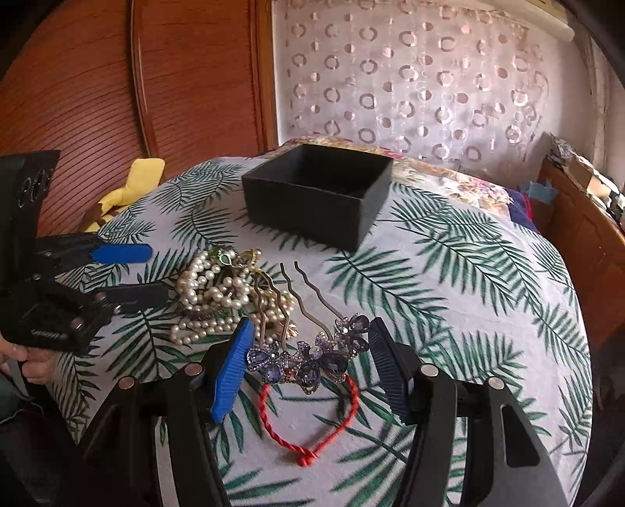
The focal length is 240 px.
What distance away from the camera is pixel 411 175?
107.4 centimetres

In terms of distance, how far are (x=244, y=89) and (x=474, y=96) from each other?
1663 millimetres

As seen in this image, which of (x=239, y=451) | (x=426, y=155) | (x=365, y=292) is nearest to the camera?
(x=239, y=451)

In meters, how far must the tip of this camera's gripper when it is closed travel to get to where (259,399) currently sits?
0.058

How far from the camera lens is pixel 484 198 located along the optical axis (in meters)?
0.921

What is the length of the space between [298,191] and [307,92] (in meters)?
2.196

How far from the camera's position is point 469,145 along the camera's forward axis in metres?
1.480

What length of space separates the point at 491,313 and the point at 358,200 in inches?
6.00

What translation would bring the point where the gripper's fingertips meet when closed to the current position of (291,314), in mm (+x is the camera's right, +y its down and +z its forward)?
(-16, 2, 46)

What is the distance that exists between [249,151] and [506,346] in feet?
4.670

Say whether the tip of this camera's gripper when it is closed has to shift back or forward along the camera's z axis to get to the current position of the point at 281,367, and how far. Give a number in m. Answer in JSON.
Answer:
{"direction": "back", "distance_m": 0.025}

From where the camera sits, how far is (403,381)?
72mm

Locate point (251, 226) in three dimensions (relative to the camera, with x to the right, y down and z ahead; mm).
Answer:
(-66, -41, 260)

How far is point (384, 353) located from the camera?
0.092m

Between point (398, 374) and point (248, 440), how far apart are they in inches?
3.85

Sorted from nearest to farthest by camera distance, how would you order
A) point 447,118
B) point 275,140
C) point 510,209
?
point 510,209 < point 447,118 < point 275,140

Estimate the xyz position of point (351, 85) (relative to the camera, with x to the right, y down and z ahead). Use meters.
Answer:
(0.337, -1.503, 1.611)

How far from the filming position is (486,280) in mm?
189

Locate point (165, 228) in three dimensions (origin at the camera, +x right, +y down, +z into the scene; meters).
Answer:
(-0.189, -0.044, 0.269)

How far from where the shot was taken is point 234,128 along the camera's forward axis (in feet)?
3.559

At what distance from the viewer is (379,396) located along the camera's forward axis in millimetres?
127

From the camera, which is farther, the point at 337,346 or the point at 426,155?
the point at 426,155

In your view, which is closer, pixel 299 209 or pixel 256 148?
pixel 299 209

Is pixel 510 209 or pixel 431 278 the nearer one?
pixel 431 278

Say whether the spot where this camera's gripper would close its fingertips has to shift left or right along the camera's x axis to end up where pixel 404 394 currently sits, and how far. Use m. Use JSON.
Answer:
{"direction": "right", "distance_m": 0.031}

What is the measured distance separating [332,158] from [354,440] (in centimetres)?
30.1

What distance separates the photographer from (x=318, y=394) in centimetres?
13.0
